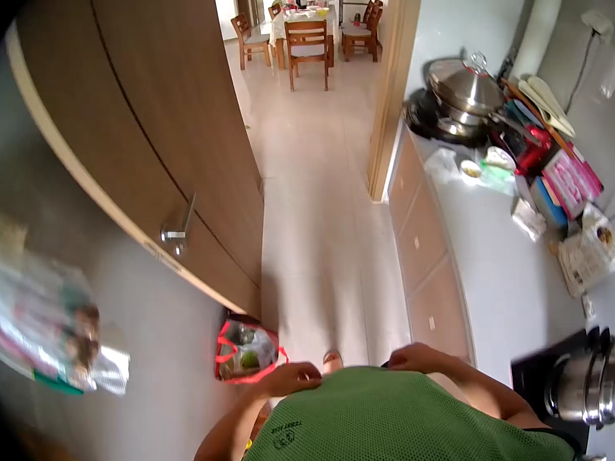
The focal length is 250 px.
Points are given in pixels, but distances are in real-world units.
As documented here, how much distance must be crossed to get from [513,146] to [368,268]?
3.484 ft

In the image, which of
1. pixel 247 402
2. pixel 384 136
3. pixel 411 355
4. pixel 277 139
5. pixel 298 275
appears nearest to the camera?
pixel 247 402

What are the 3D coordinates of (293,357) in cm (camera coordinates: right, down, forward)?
(-9.0, 68.0, 124.2)

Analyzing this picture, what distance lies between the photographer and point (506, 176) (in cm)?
77.2

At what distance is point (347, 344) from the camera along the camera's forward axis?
1284 mm

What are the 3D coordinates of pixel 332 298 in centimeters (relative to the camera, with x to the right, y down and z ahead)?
(13.6, 38.6, 140.7)

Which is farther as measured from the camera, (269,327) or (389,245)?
(389,245)

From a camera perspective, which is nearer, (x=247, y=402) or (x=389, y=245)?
(x=247, y=402)

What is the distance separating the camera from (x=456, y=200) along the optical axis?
75.1cm

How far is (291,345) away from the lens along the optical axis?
130.2 centimetres

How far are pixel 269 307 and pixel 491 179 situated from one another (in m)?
1.302

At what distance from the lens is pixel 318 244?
1591 mm

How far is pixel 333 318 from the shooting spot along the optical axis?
1357 mm

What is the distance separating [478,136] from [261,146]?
5.658 ft

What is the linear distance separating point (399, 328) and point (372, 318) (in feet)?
0.556

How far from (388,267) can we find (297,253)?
56.3 centimetres

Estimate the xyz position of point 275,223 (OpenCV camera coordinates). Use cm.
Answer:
(-21.1, -4.6, 168.9)

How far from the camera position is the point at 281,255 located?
5.094 ft

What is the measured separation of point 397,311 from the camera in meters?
1.353

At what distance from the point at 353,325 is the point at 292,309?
35.8 centimetres

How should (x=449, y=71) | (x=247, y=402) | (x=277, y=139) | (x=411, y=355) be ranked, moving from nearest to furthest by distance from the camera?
(x=247, y=402) → (x=411, y=355) → (x=449, y=71) → (x=277, y=139)

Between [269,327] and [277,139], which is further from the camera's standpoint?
[277,139]

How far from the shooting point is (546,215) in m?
0.640
